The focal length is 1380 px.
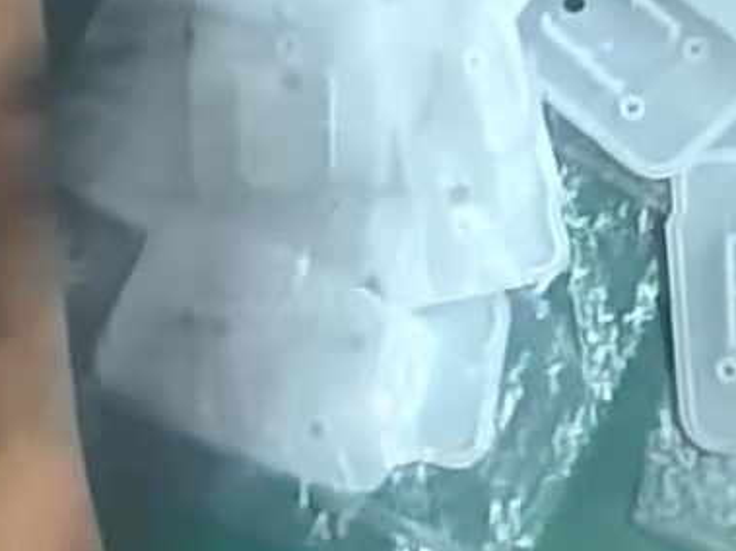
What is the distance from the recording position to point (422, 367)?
305 mm

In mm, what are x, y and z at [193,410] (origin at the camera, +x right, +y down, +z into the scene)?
(-38, 29, 299)

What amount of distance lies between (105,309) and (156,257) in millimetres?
16

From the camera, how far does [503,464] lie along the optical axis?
1.007 feet

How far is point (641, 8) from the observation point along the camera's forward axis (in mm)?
324

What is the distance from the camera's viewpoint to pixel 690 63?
32.4cm

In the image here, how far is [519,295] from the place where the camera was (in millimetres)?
313

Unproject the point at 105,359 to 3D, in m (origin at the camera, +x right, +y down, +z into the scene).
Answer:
(-0.058, 0.019, 0.302)

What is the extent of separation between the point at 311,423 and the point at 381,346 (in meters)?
0.02

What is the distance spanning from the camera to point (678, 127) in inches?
12.71

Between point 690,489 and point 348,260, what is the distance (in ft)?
0.30

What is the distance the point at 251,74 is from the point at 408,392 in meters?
0.08

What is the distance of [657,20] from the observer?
32.4cm

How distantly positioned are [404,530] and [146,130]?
10.9 centimetres

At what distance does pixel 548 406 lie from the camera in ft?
1.02

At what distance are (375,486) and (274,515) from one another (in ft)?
0.07

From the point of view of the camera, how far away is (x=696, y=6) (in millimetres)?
320

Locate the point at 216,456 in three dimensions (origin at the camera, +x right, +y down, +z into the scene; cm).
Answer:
(-3.3, 3.9, 29.7)
